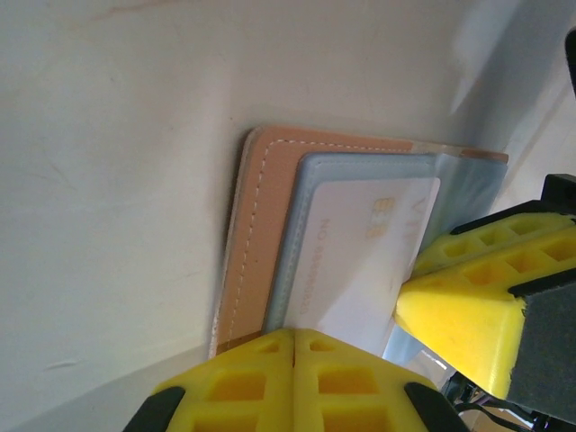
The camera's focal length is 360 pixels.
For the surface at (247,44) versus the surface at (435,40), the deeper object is the surface at (435,40).
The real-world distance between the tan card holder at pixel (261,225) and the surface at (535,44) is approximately 157 millimeters.
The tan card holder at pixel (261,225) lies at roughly 73 millimeters from the camera.
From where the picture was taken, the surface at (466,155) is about 136 millimeters away.
